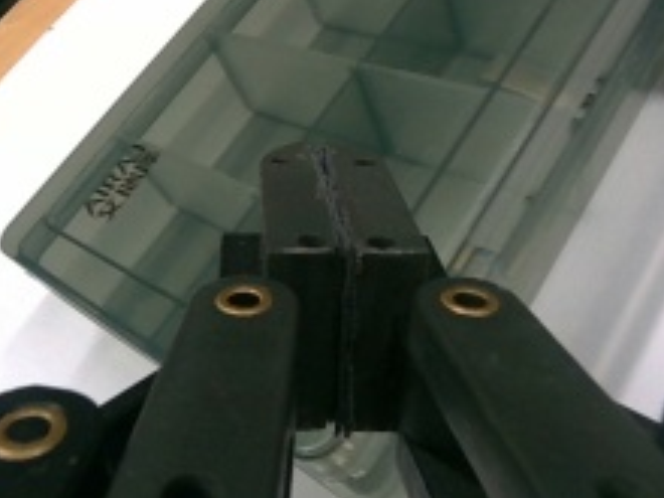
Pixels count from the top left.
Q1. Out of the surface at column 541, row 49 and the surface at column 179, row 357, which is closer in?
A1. The surface at column 179, row 357, I think.

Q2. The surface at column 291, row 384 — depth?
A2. It's about 0.065 m away.

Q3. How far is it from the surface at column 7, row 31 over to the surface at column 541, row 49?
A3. Estimated: 0.361 m.

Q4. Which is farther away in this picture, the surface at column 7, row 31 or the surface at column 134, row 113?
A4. The surface at column 7, row 31 is farther.

